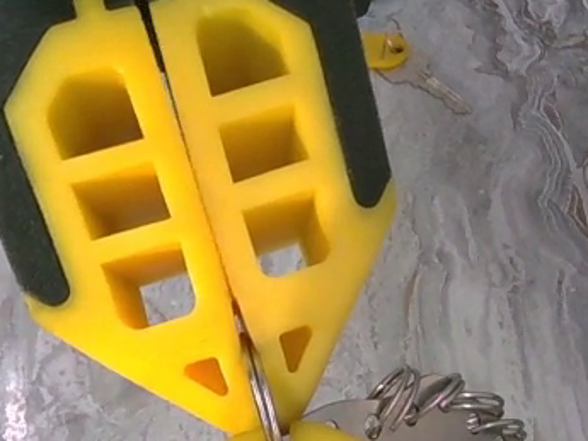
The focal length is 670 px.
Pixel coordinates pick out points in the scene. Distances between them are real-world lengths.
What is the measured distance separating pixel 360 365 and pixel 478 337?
44 mm

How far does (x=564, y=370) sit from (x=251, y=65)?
0.621ft

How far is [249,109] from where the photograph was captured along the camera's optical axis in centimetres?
8.6

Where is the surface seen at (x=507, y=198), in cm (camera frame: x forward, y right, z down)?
(27.6, 8.8, -0.9)

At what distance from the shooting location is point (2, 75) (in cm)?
8.0

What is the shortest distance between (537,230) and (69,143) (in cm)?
22.1

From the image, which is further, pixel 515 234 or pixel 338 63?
pixel 515 234

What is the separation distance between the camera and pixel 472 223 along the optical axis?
0.885 feet

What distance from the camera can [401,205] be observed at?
275 millimetres

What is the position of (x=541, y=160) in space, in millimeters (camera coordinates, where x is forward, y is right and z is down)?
(287, 106, -26)

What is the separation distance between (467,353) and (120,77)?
0.188 metres

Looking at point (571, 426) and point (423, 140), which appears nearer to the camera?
point (571, 426)

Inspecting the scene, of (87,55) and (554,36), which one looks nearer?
(87,55)

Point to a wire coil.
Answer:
(496, 423)

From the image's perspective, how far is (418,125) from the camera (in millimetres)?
300

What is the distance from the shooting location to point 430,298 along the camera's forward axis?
0.824 feet

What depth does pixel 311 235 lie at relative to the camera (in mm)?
96

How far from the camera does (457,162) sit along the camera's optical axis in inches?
11.32
